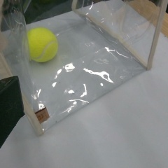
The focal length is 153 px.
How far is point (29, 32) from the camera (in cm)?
28.2
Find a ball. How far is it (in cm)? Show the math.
Pixel: (42, 44)
Edge pixels: (41, 27), (44, 61)
Size in the image = sqrt((44 - 41)**2 + (61 - 27)**2) = 34 px
Physical size ~ 6.5 cm
Depth = focal length * physical size / size in the image = 153 * 6.5 / 34 = 29.2 cm
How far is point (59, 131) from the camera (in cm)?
24.7
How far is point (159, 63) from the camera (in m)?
0.323
